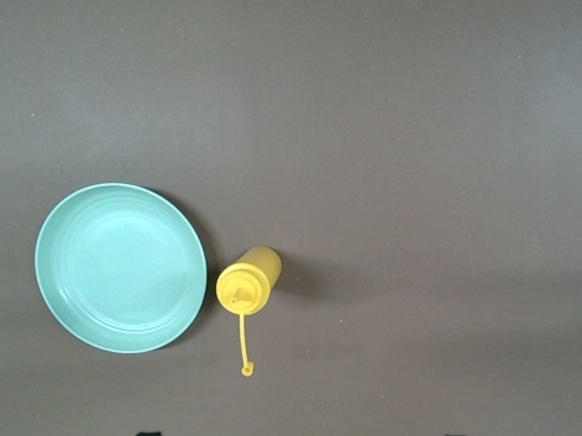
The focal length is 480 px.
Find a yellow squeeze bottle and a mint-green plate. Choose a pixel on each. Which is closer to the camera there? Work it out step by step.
Yellow squeeze bottle: at (244, 287), depth ≈ 41.6 cm
Mint-green plate: at (120, 266), depth ≈ 56.3 cm
Comparison: 41.6 < 56.3
Closer: yellow squeeze bottle
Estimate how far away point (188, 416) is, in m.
0.607
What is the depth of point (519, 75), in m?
0.516
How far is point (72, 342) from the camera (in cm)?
59.2
